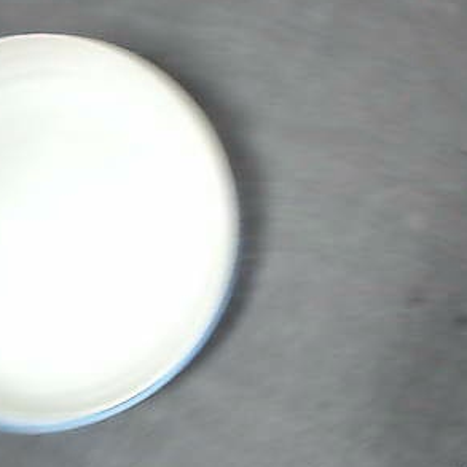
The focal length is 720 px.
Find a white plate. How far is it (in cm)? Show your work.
Location: (37, 225)
Edges: (38, 35), (38, 431)
Size in the image = 431 - 35 = 396 px
Real size: about 20.9 cm
Depth = focal length * real size / size in the image = 720 * 20.9 / 396 = 38.0 cm
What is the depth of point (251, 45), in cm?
40.1
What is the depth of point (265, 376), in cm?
36.8
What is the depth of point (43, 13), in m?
0.43
